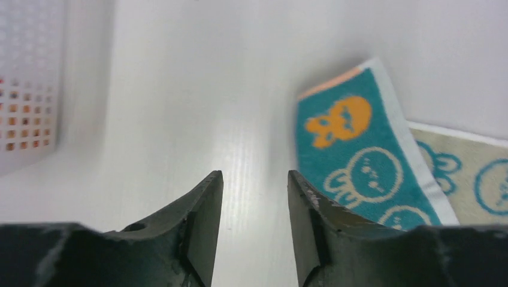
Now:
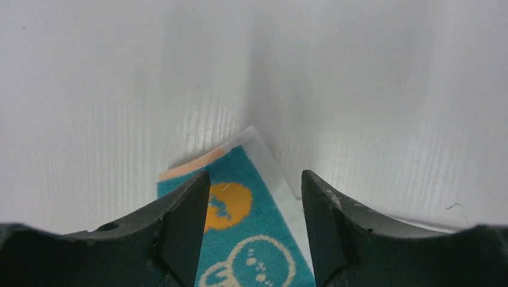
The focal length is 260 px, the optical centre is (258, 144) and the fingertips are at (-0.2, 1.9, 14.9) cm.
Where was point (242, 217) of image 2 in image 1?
[361, 131]
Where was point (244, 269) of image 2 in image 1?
[360, 176]
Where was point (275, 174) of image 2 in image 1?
[391, 95]
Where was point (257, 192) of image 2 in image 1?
[376, 109]
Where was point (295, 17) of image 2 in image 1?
out of view
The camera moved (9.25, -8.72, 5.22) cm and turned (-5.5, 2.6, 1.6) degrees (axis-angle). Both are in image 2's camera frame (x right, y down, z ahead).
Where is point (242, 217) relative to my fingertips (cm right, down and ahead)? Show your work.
Match in image 1: (361, 131)
Lens distortion: small
With the camera's turn undone = (361, 131) rotated by (5.5, -2.6, -1.6) degrees = (348, 104)
Disparity in y = 104 - 217 = -113 px
Pixels from centre = 104 - 144 = -40 px
Depth = (focal length * move down - pixels from centre * move ahead) / disparity = (260 * (-8.72) - (-40) * 5.22) / (-113) = (-2267.2 - (-208.8)) / (-113) = -2058.4 / (-113) = 18.2 cm
Right of the camera = (x - centre x) * depth / focal length = (242 - 258) * 18.2 / 260 = -1.1 cm
Down from the camera = (y - centre y) * depth / focal length = (217 - 144) * 18.2 / 260 = 5.1 cm
Offset = (right, down, depth) - fingertips = (-1.1, 5.1, 18.2) - (-0.2, 1.9, 14.9) = (-0.9, 3.2, 3.3) cm
Is that point where the fingertips would close? no
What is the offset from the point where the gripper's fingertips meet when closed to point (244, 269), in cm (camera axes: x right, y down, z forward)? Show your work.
Match in image 1: (360, 176)
Lens distortion: small
With the camera's turn undone = (360, 176) rotated by (5.5, -2.6, -1.6) degrees = (346, 148)
Disparity in y = 148 - 269 = -121 px
Pixels from centre = 148 - 144 = 4 px
Depth = (focal length * move down - pixels from centre * move ahead) / disparity = (260 * (-8.72) - 4 * 5.22) / (-121) = (-2267.2 - 20.88) / (-121) = -2288.08 / (-121) = 18.9 cm
Right of the camera = (x - centre x) * depth / focal length = (244 - 258) * 18.9 / 260 = -1.0 cm
Down from the camera = (y - centre y) * depth / focal length = (269 - 144) * 18.9 / 260 = 9.1 cm
Offset = (right, down, depth) - fingertips = (-1.0, 9.1, 18.9) - (-0.2, 1.9, 14.9) = (-0.8, 7.2, 4.0) cm
Is that point where the fingertips would close? no
